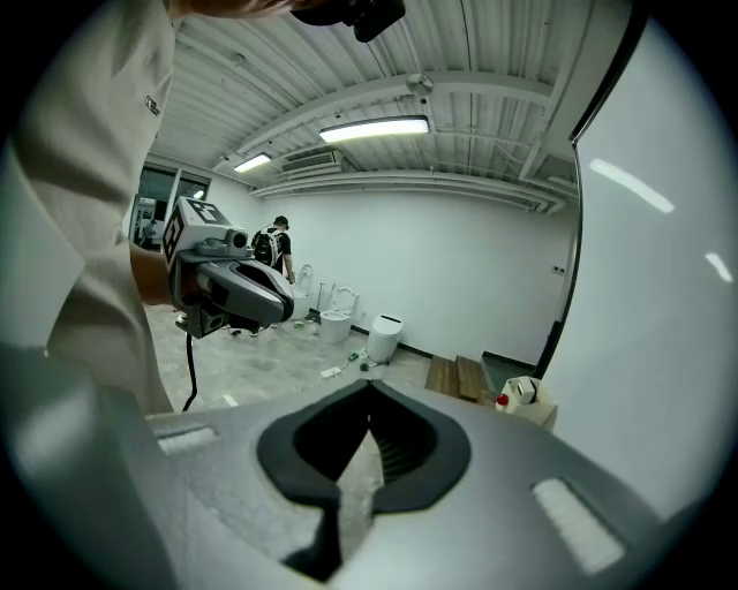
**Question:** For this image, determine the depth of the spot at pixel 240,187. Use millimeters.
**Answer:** Around 3425 millimeters

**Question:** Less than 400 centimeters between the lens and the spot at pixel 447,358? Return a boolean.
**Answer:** True

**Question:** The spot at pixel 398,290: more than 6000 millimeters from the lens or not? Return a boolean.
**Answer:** False

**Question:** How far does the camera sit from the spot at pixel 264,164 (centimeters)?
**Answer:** Around 266.4 centimeters

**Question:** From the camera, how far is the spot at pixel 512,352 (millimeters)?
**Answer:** Around 2004 millimeters

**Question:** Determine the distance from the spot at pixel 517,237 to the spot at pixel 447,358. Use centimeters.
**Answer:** Around 201.1 centimeters

